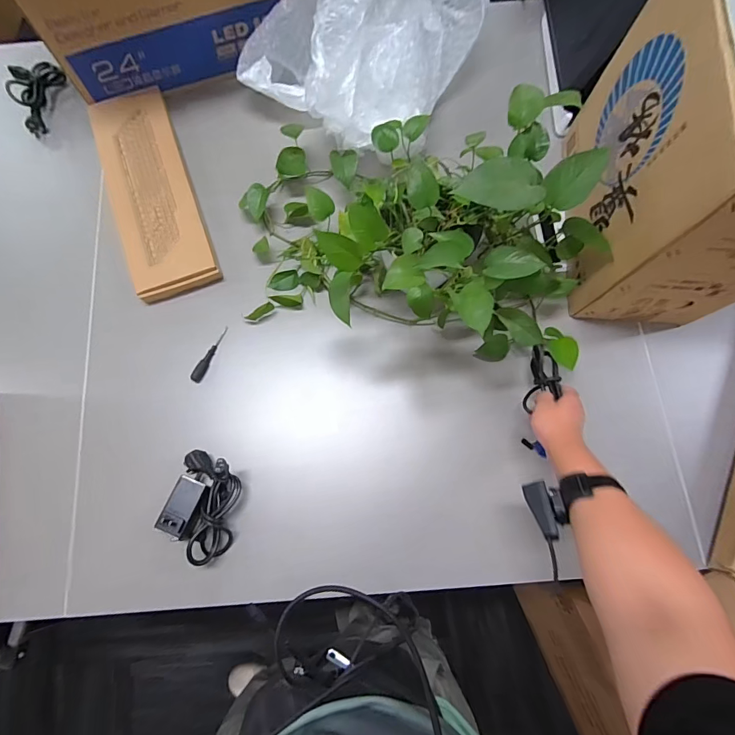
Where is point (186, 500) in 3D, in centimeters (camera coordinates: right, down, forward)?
(-29.1, 21.2, 61.5)

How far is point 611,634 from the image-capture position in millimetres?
368

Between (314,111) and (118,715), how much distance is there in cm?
173.7

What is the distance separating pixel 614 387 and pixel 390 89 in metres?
0.645

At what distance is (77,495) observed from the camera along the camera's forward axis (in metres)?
0.639

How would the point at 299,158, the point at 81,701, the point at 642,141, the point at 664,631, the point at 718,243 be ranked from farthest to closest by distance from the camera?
the point at 81,701
the point at 299,158
the point at 642,141
the point at 718,243
the point at 664,631

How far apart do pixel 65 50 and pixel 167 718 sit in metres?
1.708

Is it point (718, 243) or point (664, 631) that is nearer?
point (664, 631)

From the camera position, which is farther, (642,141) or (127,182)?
(127,182)

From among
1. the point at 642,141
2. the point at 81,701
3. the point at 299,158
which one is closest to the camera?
the point at 642,141

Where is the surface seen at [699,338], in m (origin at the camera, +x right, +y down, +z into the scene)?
(0.589, -0.050, 0.753)

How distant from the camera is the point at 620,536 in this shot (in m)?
0.415

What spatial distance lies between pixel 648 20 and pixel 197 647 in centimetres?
182.1

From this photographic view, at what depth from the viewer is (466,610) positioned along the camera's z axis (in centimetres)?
130.1

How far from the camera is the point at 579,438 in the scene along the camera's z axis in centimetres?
54.9

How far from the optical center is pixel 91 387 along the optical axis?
2.235 feet

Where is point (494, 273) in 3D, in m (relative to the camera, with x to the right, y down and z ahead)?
(0.149, -0.111, 0.490)

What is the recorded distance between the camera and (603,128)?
70.3 cm

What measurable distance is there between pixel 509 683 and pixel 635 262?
1274mm

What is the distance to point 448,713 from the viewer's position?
0.446 metres

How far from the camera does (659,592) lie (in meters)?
0.360

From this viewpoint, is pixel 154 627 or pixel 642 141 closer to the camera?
pixel 642 141

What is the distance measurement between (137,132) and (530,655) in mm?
1721
